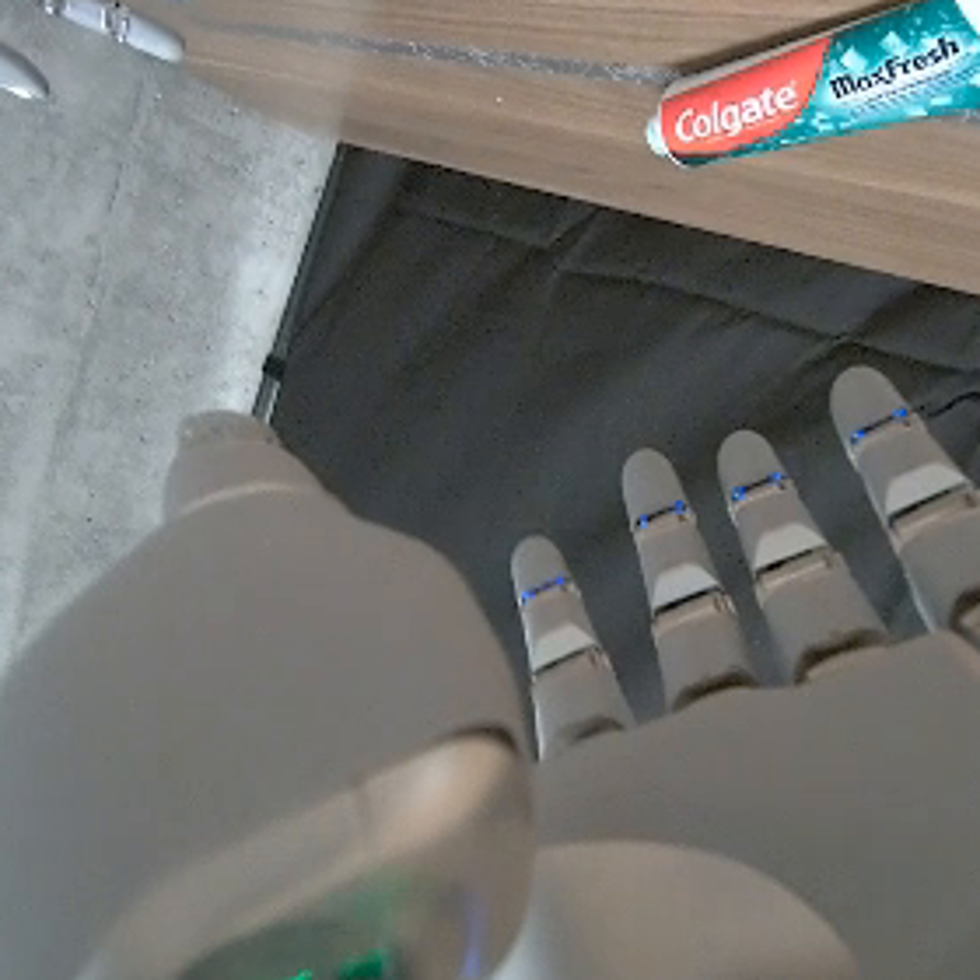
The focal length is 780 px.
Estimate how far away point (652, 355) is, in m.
0.689
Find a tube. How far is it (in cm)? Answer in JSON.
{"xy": [862, 71], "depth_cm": 28.5}
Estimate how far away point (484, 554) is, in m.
0.793
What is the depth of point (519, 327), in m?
0.775
